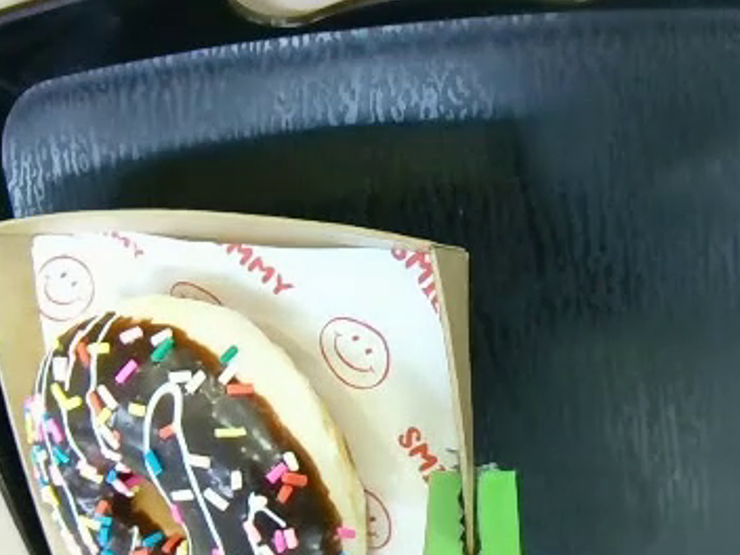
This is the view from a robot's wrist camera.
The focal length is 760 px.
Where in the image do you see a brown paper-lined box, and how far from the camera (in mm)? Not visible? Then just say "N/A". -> (x=427, y=343), 146 millimeters
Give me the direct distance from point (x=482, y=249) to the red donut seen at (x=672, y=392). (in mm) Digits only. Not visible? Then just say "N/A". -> N/A
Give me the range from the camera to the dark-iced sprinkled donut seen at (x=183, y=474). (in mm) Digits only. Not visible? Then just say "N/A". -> 150
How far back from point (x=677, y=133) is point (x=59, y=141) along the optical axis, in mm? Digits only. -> 33
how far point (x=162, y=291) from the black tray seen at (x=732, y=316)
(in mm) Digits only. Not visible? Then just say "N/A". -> 136
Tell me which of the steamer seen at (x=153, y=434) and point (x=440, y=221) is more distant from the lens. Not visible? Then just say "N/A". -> N/A
